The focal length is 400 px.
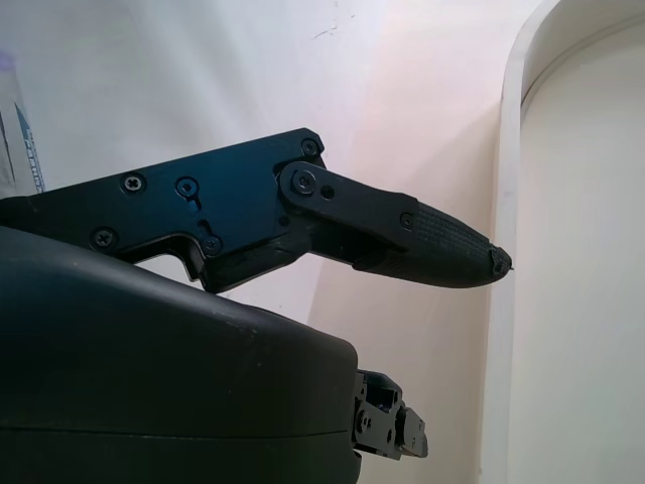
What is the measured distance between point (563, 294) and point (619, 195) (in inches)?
5.34

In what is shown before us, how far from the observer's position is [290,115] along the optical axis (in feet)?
1.43

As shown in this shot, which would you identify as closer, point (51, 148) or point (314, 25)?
point (51, 148)

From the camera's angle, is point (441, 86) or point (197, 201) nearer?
point (197, 201)

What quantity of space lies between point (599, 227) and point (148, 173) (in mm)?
525

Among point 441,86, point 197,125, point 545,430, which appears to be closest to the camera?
point 197,125

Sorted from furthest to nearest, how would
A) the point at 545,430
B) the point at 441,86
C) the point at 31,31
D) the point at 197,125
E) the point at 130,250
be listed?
1. the point at 441,86
2. the point at 545,430
3. the point at 197,125
4. the point at 31,31
5. the point at 130,250

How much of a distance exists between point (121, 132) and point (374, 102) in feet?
1.60

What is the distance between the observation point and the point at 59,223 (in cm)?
6.7

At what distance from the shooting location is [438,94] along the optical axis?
64.0 cm

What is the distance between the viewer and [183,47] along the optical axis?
28.5 centimetres

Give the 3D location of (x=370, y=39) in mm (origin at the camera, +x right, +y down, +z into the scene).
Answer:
(65, -336, 652)

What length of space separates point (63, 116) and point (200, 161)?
0.599 ft

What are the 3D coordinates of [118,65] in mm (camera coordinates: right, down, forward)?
(-129, -108, 237)

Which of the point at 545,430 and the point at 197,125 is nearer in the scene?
the point at 197,125

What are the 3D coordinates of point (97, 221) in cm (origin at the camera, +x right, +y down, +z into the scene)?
(-4.1, -0.4, 7.0)

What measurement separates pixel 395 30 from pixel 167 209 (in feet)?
2.38

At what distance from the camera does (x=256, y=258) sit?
0.08 m

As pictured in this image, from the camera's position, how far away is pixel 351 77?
1.931 ft

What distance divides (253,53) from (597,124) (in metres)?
0.42

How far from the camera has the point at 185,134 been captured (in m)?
0.29

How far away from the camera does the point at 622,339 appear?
43.3 cm

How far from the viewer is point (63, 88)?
0.686ft
